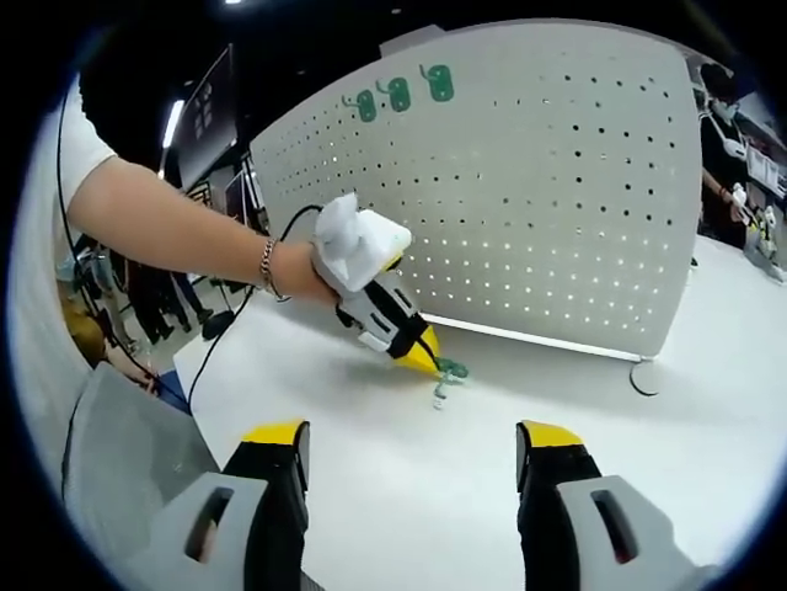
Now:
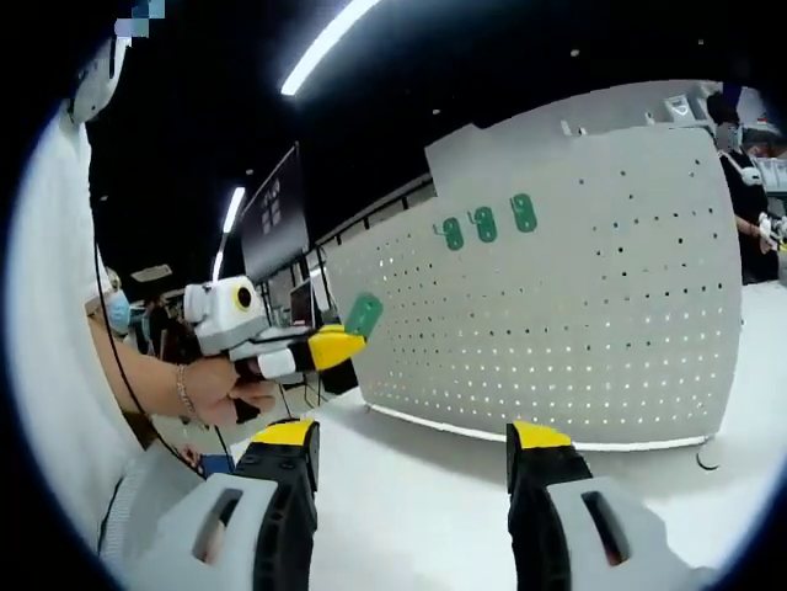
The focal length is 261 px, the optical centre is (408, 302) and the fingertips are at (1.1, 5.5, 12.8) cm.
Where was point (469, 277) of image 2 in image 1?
[382, 148]
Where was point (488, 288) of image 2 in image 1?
[401, 158]
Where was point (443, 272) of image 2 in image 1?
[356, 144]
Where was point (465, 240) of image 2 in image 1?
[378, 111]
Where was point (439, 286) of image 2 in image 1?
[353, 158]
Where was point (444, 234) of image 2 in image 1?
[357, 106]
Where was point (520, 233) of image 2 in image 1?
[435, 102]
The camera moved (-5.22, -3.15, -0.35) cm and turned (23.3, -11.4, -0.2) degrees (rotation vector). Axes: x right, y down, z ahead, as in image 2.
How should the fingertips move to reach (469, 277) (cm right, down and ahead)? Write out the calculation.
Match in image 1: (382, 148)
Lens distortion: too large to triangulate
Depth ≈ 34.0 cm
Right of the camera = (x - centre x) · depth / focal length = (469 - 408) · 34.0 / 261 = 7.9 cm
Down from the camera = (y - centre y) · depth / focal length = (277 - 302) · 34.0 / 261 = -3.3 cm
From the fingertips = (right, down, depth) - fingertips = (7.9, -3.3, 34.0) - (1.1, 5.5, 12.8) = (6.8, -8.8, 21.2) cm
Between the fingers? no
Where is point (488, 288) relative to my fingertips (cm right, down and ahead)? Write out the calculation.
Match in image 1: (401, 158)
Lens distortion: too large to triangulate
Depth ≈ 32.4 cm
Right of the camera ≈ 10.3 cm
Down from the camera ≈ -1.8 cm
From the fingertips = (right, down, depth) - fingertips = (10.3, -1.8, 32.4) - (1.1, 5.5, 12.8) = (9.2, -7.3, 19.6) cm
Between the fingers? no
